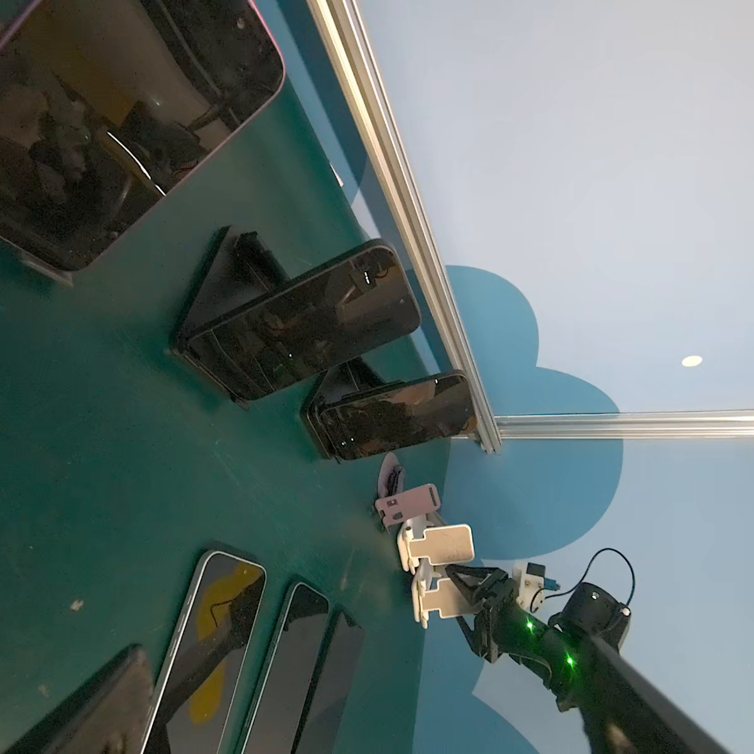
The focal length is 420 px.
Prompt: After going 0.06 m forward, am I still short of the purple-rimmed black phone near column 110, row 90?
Response: yes

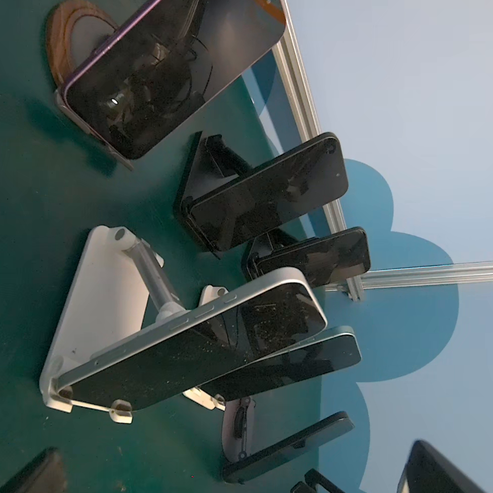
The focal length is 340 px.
Prompt: After going 0.2 m forward, am I still short of the white stand near column 102, row 316?
Response: no

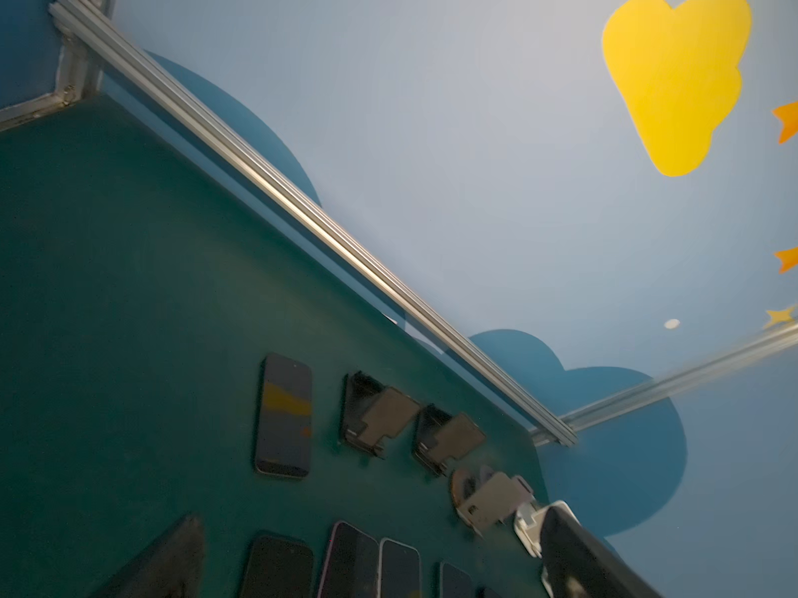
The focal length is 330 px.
Prompt: After going 0.2 m forward, am I still short of the black phone stand near column 381, row 409?
Response: yes

